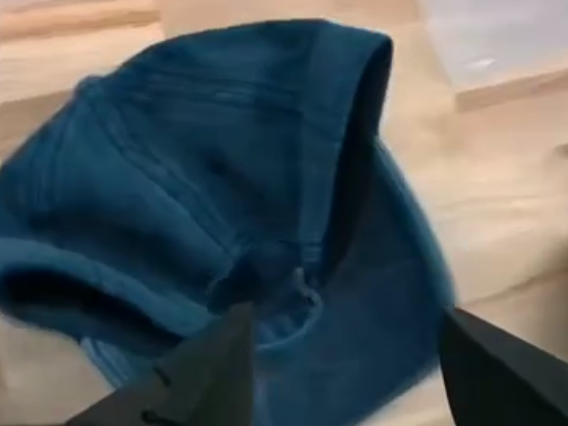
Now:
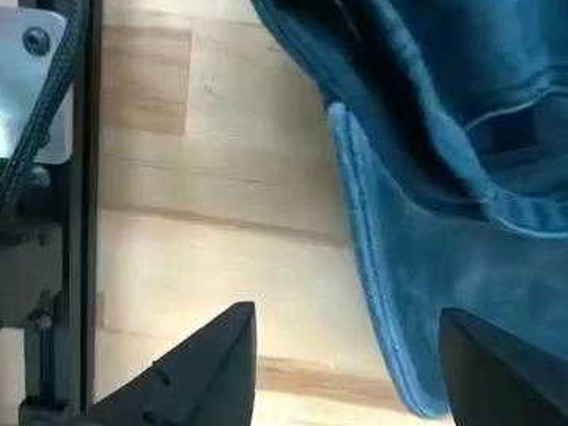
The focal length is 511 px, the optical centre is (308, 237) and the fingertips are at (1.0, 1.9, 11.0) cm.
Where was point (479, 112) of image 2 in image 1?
[205, 283]
